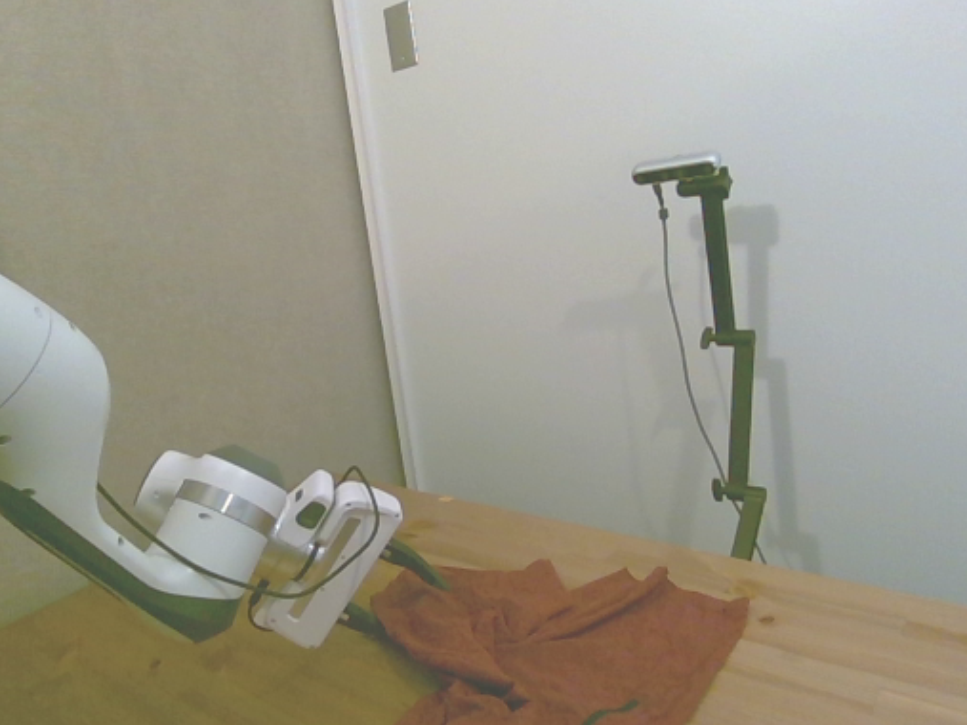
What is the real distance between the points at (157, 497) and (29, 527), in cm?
19.2
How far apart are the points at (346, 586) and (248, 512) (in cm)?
19.5
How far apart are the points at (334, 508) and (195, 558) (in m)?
0.172
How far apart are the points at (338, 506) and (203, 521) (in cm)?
16.2
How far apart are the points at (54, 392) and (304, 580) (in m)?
0.390
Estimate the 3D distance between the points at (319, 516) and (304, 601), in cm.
11.7
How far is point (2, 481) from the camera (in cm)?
53.2
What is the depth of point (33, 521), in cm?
54.0
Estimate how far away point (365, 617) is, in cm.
85.2
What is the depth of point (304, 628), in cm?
83.7
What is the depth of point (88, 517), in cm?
56.6
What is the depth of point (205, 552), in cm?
65.7
